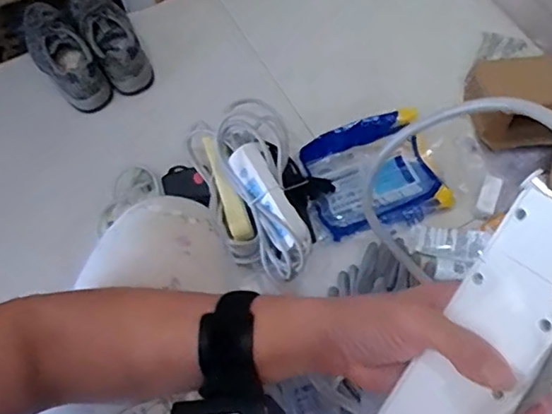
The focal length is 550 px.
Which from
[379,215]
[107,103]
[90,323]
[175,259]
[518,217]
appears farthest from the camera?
[107,103]

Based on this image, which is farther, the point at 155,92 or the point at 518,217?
the point at 155,92

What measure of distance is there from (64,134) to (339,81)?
0.62 meters

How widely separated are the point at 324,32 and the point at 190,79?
32.5 cm

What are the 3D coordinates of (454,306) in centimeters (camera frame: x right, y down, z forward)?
(9.8, 5.5, 30.6)

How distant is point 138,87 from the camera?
1.13 metres

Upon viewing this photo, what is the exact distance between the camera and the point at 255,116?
2.890ft

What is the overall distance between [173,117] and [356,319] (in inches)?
37.82

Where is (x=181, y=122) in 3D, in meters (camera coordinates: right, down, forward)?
(-0.207, -0.186, 1.224)

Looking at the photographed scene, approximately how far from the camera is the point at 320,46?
49.84 inches

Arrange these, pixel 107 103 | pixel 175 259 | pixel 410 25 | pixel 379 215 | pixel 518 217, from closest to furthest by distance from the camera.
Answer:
pixel 518 217 → pixel 175 259 → pixel 379 215 → pixel 107 103 → pixel 410 25

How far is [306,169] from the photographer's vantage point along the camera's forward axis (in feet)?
3.23

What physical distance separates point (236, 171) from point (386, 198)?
1.004 ft

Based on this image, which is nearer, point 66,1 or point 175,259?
point 175,259

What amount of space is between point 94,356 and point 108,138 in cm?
90.8

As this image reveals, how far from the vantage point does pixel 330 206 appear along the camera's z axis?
98.0cm

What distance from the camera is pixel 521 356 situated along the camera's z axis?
11.02 inches

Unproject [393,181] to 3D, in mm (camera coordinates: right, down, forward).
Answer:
(216, -47, 1022)

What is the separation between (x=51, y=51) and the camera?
1.09 meters

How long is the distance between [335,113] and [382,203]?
37.2cm

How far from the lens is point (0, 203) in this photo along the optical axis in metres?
1.24

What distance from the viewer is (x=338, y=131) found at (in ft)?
3.26

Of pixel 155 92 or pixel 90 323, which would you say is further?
pixel 155 92
